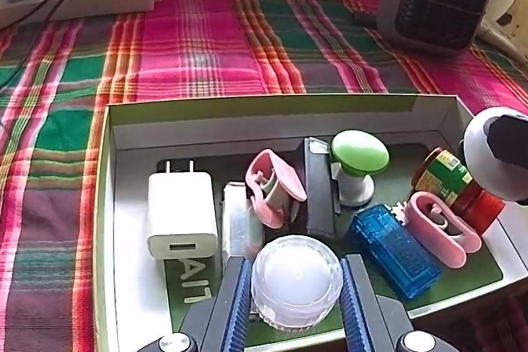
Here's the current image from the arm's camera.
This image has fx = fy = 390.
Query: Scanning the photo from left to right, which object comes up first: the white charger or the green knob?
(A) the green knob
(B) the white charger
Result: B
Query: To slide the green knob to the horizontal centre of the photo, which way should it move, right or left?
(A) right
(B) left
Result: B
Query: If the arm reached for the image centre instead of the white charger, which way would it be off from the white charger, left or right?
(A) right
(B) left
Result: A
